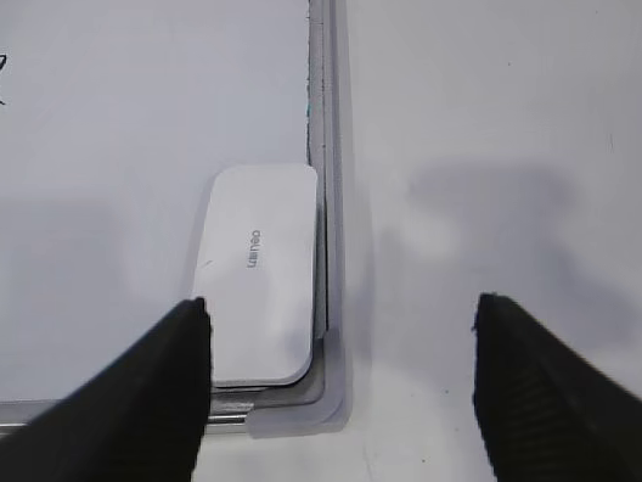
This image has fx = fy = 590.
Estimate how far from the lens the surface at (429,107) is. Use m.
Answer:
The camera is separated from the surface at (429,107) by 0.427 m.
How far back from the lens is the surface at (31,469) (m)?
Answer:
The range from the camera to the surface at (31,469) is 0.069 m.
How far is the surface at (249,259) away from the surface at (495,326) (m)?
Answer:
Straight-line distance, the surface at (249,259) to the surface at (495,326): 0.222 m.
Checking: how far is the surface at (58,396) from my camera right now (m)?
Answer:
Seen from the camera, the surface at (58,396) lies at a depth of 0.321 m.
